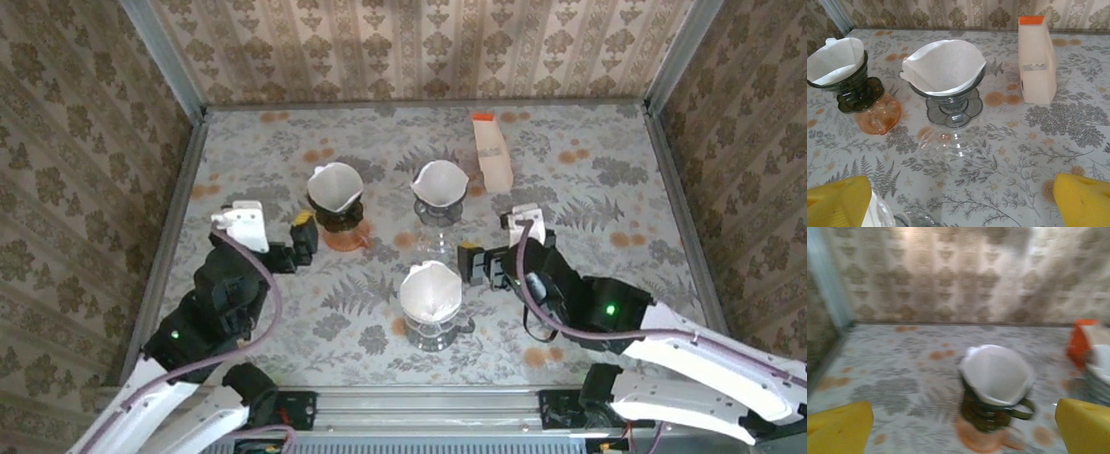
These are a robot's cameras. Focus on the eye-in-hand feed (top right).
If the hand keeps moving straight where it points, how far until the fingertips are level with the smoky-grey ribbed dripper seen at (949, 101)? 6.1 in.
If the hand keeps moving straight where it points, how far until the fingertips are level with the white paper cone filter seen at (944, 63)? 8.2 in.
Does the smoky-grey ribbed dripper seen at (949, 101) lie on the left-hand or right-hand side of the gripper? Left.
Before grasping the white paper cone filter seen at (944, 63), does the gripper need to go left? Yep.
